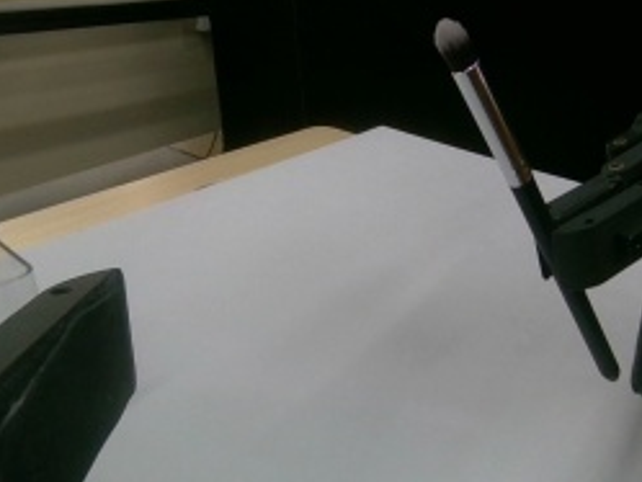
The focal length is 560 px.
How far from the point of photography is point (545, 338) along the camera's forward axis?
0.346m

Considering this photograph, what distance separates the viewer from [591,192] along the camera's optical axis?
7.67 inches

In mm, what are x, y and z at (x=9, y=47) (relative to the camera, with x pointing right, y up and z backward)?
(-772, 479, -1396)

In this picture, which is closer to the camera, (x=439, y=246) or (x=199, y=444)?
(x=199, y=444)

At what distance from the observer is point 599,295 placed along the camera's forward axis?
0.386m

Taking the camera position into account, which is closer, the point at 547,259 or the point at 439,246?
the point at 547,259

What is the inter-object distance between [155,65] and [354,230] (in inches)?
58.30

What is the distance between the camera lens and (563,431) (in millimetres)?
279

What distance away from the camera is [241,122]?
1549 millimetres

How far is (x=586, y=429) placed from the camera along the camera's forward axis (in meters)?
0.281

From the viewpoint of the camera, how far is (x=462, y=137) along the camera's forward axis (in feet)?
4.052

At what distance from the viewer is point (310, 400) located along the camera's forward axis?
293mm

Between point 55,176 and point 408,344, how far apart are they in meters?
1.517

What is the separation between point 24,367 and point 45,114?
1653 mm

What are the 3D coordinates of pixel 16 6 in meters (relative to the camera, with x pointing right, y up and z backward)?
(-0.567, 0.437, -1.053)

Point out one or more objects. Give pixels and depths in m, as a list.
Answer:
- brush (519, 179): 0.165 m

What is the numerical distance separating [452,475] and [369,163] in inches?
15.43

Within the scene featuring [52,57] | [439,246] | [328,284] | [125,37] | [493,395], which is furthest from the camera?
[125,37]
